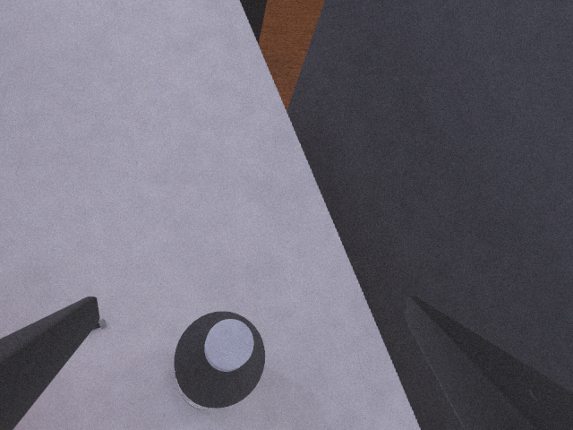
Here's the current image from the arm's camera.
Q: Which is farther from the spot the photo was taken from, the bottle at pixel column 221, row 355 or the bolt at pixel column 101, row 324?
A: The bolt.
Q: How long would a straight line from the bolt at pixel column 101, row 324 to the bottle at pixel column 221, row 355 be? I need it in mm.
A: 220 millimeters.
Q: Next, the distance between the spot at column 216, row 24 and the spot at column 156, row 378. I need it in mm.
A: 636 millimeters.
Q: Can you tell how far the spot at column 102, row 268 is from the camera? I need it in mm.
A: 398 millimeters.
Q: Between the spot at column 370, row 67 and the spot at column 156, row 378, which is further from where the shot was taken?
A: The spot at column 370, row 67.
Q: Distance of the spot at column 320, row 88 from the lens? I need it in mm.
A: 1050 millimeters.
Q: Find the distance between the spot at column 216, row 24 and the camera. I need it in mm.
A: 678 millimeters.
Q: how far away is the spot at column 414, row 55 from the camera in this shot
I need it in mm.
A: 690 millimeters.
